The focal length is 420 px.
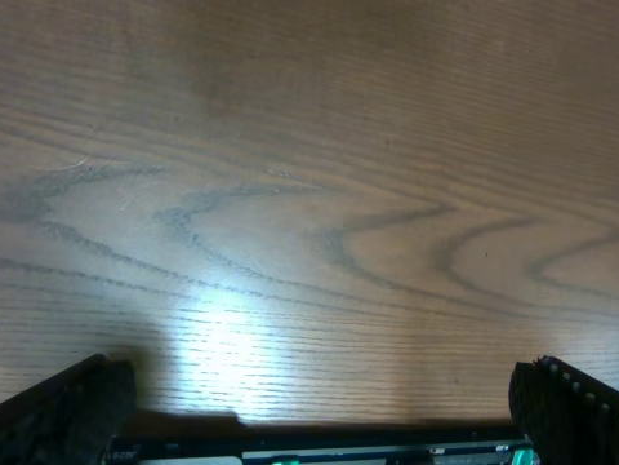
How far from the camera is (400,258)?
33.2cm

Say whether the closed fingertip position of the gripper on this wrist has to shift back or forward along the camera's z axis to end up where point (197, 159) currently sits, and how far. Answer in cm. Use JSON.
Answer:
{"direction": "forward", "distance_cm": 18.6}

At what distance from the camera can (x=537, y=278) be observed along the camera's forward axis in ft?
1.20

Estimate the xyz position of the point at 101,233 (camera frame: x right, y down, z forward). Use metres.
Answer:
(-0.136, 0.000, 0.280)

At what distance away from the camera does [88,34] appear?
25.0 cm

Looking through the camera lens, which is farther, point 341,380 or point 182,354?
point 341,380

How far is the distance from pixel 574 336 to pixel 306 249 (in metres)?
0.29

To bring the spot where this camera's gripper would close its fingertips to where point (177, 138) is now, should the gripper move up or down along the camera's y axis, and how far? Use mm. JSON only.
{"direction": "up", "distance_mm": 94}

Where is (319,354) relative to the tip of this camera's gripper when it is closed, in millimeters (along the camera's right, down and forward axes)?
(5, 65, 243)

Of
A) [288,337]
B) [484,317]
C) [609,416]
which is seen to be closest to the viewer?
[609,416]

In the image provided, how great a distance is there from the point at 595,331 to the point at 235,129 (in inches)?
15.31

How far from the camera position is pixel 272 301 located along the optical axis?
0.32m

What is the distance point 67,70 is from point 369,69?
19.0 centimetres

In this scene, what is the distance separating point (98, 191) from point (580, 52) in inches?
14.65

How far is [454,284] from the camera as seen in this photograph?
35.0 cm

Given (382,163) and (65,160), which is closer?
(65,160)

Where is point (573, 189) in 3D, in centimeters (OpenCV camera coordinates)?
(22.8, -3.7, 35.1)

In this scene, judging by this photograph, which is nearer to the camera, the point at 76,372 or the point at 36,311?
the point at 76,372

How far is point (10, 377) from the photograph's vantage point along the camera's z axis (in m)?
0.29

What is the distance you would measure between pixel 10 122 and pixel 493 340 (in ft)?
1.31

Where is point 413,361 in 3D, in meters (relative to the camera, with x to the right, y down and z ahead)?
(0.090, 0.111, 0.360)

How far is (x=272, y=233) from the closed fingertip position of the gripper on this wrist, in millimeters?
214

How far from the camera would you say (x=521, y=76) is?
0.32 m

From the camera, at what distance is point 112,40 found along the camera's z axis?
0.830ft

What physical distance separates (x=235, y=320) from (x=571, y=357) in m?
0.33

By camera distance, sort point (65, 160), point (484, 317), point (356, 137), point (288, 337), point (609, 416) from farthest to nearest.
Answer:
point (484, 317) → point (288, 337) → point (356, 137) → point (65, 160) → point (609, 416)

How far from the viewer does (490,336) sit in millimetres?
372
